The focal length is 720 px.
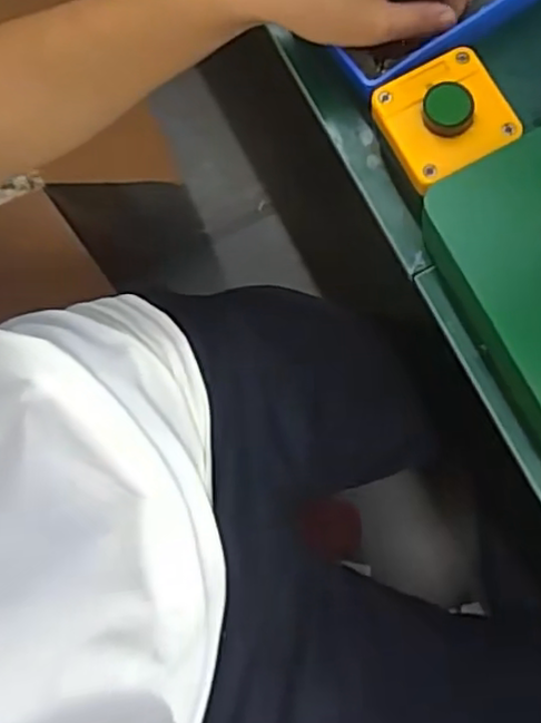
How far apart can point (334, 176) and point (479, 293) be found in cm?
88.8

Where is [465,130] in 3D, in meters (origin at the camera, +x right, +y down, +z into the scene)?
(0.107, -0.128, 0.370)

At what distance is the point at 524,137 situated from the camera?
1.192 feet

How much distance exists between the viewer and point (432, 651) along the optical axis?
545 millimetres

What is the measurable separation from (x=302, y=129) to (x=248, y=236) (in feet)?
0.670

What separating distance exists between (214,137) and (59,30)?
0.867 metres

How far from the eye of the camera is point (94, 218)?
3.492 ft

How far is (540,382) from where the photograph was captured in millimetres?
349

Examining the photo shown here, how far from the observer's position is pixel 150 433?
20.78 inches

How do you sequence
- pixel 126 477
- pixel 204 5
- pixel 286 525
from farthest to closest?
pixel 286 525
pixel 126 477
pixel 204 5

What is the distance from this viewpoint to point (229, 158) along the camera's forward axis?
1.273m

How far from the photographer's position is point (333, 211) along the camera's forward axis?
1.219 metres

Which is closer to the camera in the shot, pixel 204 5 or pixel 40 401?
pixel 204 5

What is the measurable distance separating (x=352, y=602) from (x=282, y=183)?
0.844m

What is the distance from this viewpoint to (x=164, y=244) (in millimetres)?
1223

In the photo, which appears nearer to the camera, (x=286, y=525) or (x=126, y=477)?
(x=126, y=477)

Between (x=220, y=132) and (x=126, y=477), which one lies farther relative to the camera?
(x=220, y=132)

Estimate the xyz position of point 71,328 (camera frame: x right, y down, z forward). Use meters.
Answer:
(-0.145, -0.032, 0.587)

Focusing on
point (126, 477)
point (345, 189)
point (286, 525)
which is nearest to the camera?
point (126, 477)

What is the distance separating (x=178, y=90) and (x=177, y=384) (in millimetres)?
840

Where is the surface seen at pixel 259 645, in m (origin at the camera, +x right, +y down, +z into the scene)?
(-0.001, 0.193, 0.554)

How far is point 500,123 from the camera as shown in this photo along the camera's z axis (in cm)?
37.1

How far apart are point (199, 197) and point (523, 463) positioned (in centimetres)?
94.8
